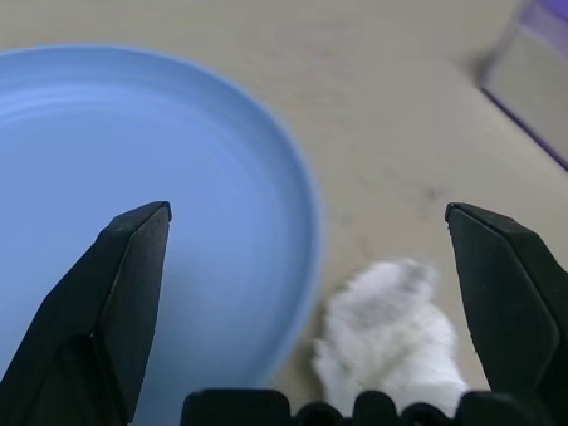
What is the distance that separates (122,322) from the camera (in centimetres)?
8.9

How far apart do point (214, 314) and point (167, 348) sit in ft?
0.067

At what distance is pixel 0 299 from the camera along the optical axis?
185 millimetres

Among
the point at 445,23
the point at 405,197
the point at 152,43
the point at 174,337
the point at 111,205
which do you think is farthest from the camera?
the point at 445,23

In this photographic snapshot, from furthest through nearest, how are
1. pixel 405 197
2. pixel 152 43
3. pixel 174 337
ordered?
pixel 152 43, pixel 405 197, pixel 174 337

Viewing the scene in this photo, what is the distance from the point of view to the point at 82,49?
24.5cm

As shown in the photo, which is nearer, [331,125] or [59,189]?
[59,189]

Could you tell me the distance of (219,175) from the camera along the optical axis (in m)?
0.222

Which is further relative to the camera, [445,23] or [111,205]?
[445,23]

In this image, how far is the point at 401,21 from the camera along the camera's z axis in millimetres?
349

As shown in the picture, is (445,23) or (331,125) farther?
(445,23)

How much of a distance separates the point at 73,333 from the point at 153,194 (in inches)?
5.79

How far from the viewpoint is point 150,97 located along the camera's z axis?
0.793 feet

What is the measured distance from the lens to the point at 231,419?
0.061 m

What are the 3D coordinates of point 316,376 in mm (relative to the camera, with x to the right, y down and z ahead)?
(12, 62, 192)

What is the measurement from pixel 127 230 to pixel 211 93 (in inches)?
5.75

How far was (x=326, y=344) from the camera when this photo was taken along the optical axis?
186 mm

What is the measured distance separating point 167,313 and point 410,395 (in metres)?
0.090

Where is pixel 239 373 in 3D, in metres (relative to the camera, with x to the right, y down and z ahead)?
(-0.015, 0.054, 0.170)

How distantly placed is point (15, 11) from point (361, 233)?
267mm

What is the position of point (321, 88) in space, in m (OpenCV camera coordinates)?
(0.022, -0.075, 0.297)

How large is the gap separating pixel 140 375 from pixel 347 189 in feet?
0.561

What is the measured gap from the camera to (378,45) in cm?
32.9
